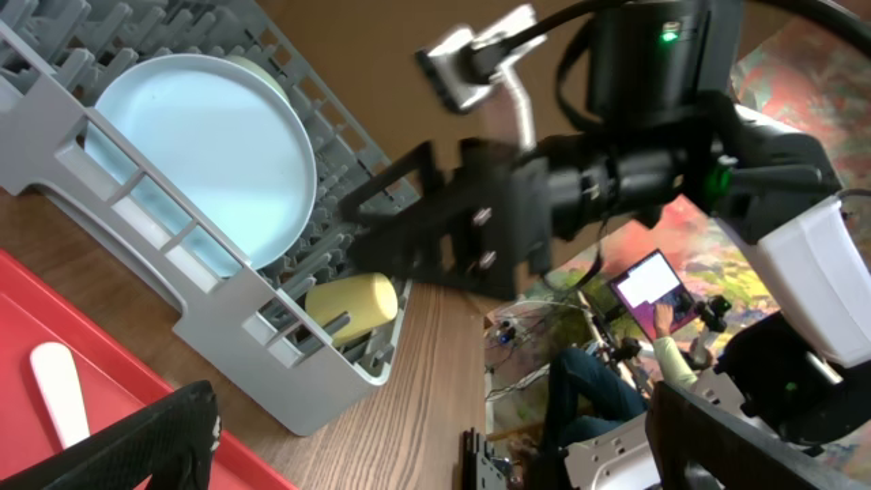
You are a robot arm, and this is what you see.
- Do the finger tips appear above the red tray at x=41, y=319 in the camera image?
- no
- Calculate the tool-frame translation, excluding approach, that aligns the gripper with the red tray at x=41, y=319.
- left 27.0 centimeters / down 10.5 centimeters
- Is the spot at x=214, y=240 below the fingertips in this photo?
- no
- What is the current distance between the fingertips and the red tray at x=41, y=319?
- 33.9 centimeters
